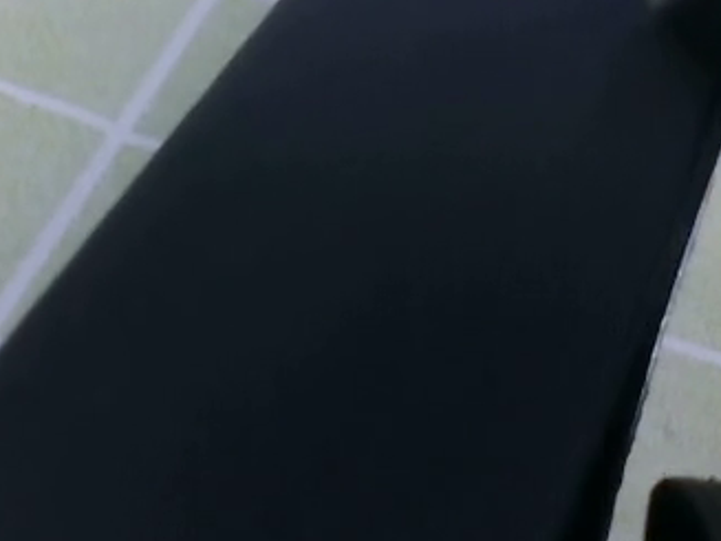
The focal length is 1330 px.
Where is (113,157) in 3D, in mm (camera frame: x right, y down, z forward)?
(-39, -18, 207)

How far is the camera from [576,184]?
13.2 cm

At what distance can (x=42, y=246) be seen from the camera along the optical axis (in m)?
0.192

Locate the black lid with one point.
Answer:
(362,259)

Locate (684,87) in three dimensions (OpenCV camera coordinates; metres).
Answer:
(0.032, -0.018, 0.136)

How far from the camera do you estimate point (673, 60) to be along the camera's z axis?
139mm

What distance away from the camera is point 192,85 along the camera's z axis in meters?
0.223

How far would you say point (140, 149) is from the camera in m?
0.210

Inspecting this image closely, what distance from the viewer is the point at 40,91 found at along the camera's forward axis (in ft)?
0.699

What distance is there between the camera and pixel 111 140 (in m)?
0.210

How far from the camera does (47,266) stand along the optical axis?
0.190 meters
